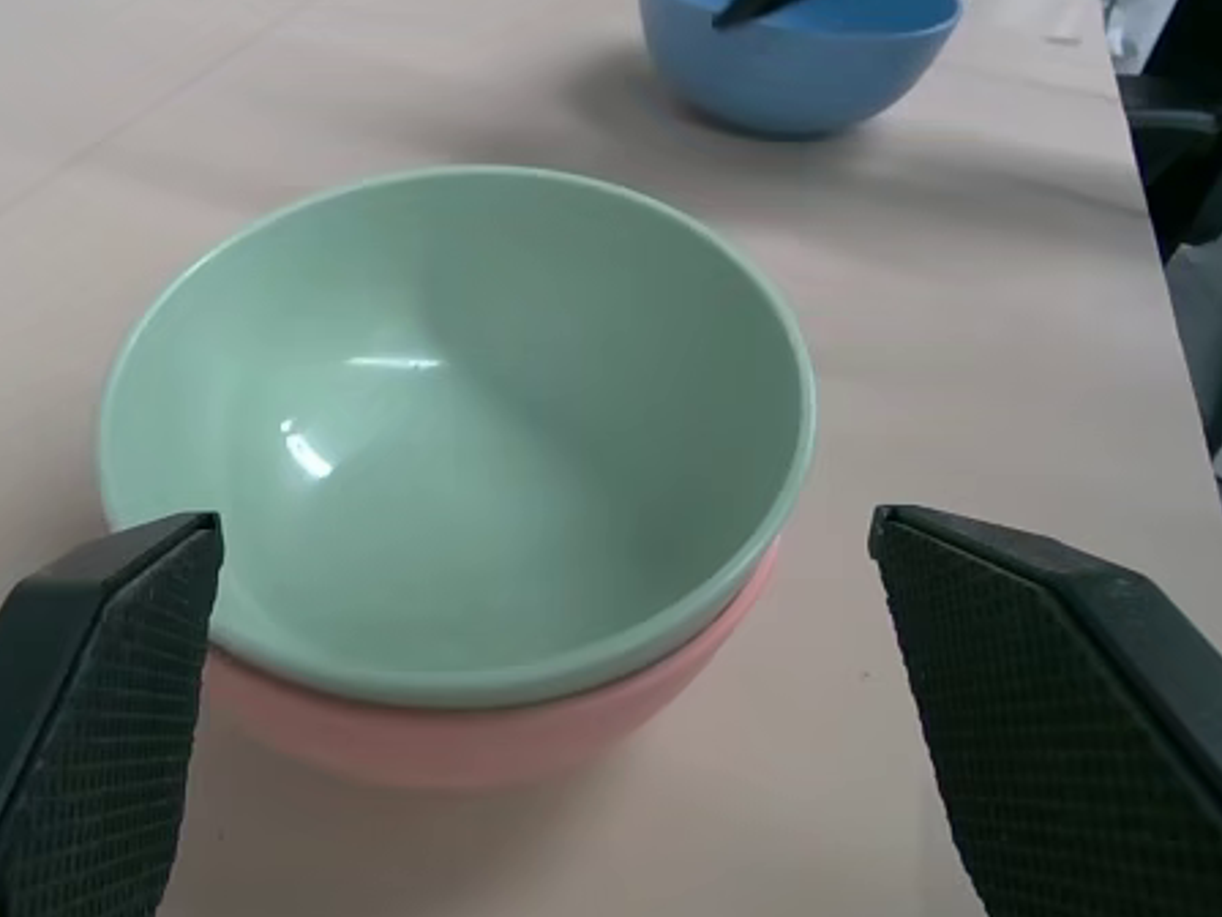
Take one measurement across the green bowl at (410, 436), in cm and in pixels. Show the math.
Physical size ≈ 13.3 cm
Opposite edges: (99, 436), (811, 436)
Apparent size = 811 − 99 = 712 px
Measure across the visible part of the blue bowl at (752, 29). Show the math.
Physical size ≈ 11.5 cm
Opposite edges: (643, 8), (929, 65)
Apparent size = √((929 − 643)² + (65 − 8)²) = 292 px
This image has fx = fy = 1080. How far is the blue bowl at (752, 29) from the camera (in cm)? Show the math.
Distance from the camera = focal length × physical size ÷ apparent size = 1080 × 11.5 ÷ 292 = 42.5 cm
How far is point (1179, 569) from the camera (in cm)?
28.3
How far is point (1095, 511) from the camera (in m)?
0.299
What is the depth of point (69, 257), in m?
0.366
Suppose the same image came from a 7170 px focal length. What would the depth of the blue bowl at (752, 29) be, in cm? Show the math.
Distance from the camera = focal length × physical size ÷ apparent size = 7170 × 11.5 ÷ 292 = 282.4 cm
